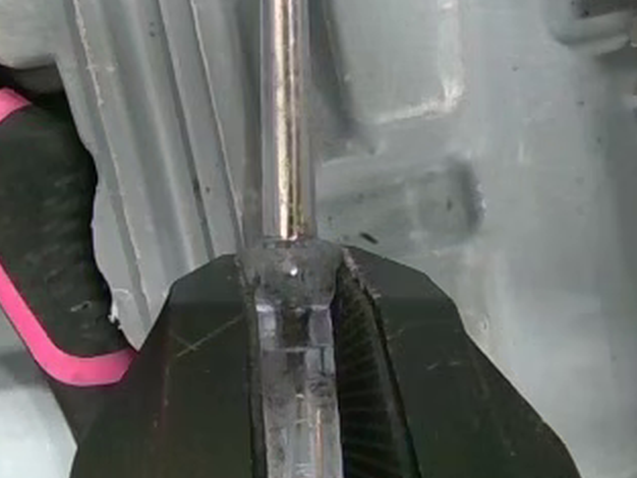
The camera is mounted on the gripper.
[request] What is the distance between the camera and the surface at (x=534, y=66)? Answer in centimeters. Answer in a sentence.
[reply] The camera sees the surface at (x=534, y=66) at a depth of 11.3 cm.
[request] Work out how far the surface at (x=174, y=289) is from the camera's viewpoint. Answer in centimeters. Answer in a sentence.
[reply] The surface at (x=174, y=289) lies at roughly 8.9 cm from the camera.
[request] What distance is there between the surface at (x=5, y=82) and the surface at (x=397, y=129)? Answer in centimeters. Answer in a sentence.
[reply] distance from the surface at (x=5, y=82) to the surface at (x=397, y=129) is roughly 5.5 cm
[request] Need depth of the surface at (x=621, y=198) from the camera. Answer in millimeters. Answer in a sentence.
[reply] The z-distance from the camera to the surface at (x=621, y=198) is 118 mm.
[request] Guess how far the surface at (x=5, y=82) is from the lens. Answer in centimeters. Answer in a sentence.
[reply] The range from the camera to the surface at (x=5, y=82) is 10.7 cm.
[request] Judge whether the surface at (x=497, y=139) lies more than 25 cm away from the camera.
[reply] No.
